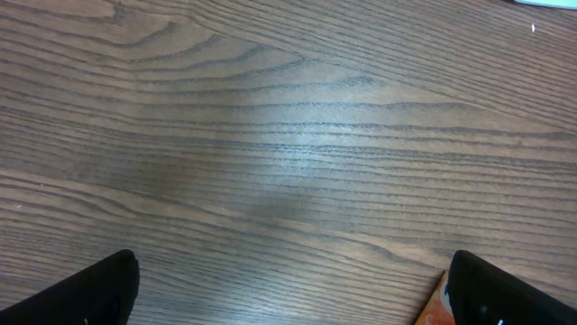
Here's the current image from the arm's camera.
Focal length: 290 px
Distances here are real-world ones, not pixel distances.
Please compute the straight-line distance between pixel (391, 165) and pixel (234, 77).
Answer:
roughly 0.135 meters
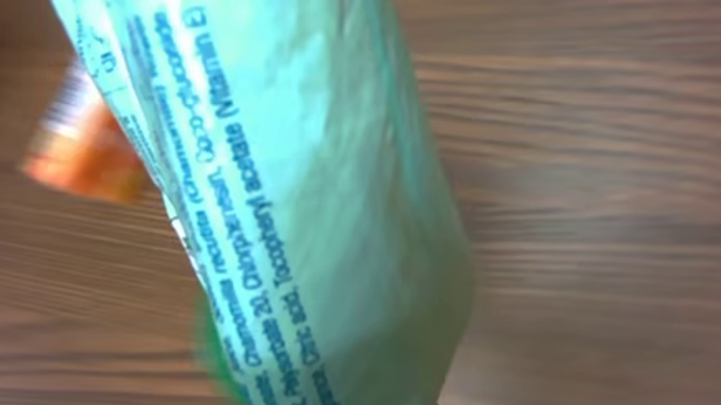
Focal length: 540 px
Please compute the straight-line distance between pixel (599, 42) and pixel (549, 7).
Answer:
roughly 0.029 meters
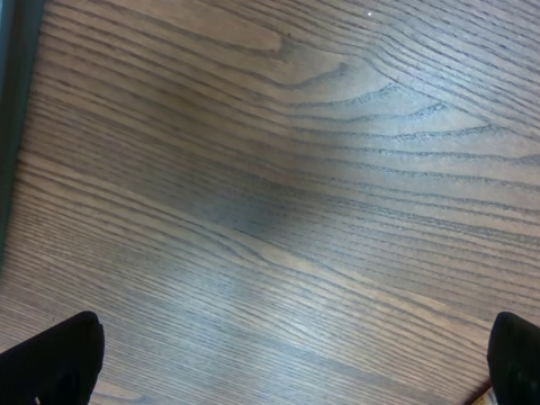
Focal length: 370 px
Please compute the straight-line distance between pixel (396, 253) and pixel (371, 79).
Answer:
roughly 0.112 meters
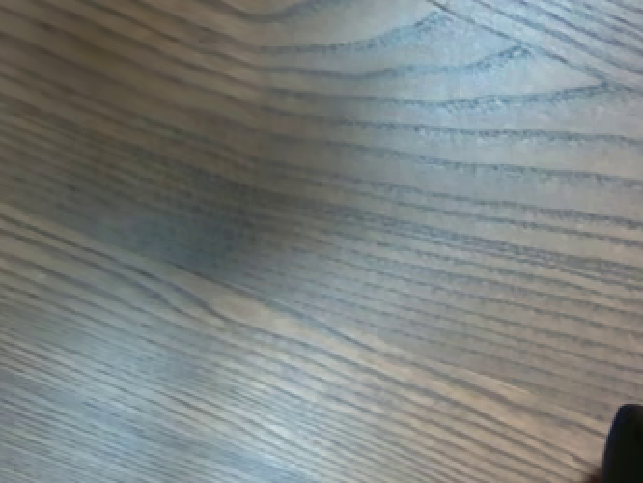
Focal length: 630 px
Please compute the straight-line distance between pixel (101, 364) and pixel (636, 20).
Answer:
roughly 0.235 meters
